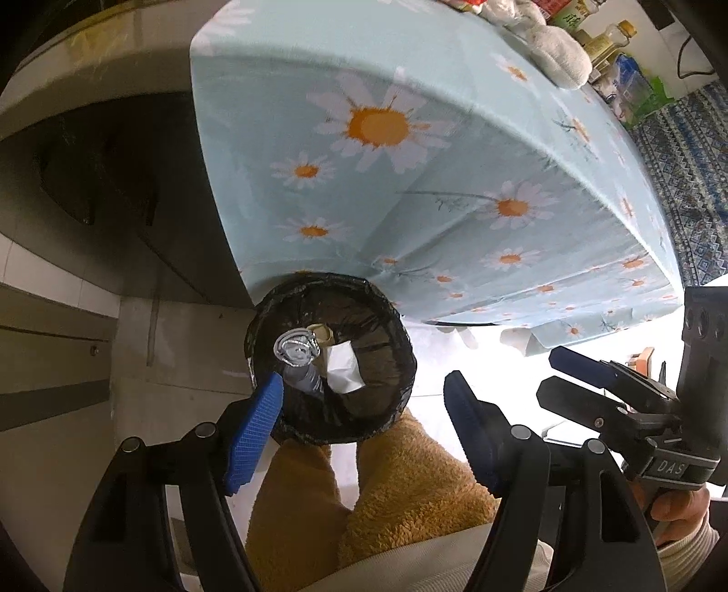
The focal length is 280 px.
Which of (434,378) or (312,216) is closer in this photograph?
(312,216)

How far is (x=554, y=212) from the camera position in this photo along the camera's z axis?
15.1 centimetres

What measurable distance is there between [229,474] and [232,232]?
191mm

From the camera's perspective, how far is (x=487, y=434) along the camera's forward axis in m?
0.073

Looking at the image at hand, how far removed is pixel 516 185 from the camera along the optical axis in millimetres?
133

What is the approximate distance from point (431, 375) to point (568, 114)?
1.006 metres

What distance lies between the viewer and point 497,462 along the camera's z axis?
63 mm

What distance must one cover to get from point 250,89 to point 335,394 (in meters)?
0.468

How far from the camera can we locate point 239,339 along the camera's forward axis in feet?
2.664

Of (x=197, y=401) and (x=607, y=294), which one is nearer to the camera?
(x=607, y=294)

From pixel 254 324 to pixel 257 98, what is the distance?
0.308m

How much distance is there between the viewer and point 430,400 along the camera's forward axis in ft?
3.373

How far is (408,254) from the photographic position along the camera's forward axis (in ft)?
0.890

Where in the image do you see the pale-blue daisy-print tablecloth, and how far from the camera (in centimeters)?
(432,150), 11.7 centimeters

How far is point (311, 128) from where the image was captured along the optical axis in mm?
104

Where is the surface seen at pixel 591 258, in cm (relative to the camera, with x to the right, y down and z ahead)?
(22.3, -4.5, 20.9)

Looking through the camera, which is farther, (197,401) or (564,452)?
(197,401)

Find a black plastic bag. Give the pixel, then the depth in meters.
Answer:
(394, 318), 0.430 meters

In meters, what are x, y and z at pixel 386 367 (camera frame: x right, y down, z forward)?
(0.034, 0.103, 0.452)
